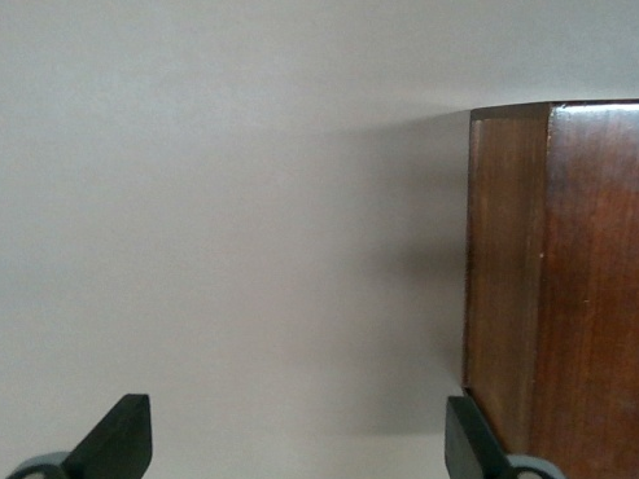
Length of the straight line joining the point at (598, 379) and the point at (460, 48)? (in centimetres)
36.4 cm.
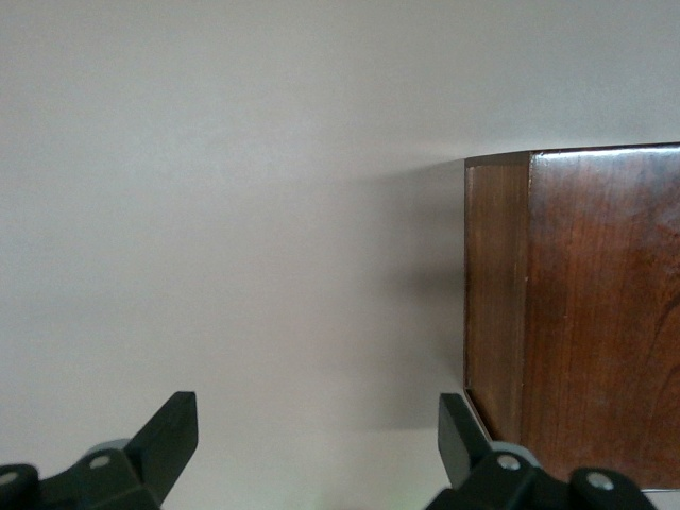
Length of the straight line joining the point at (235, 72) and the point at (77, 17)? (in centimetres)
21.7 cm.
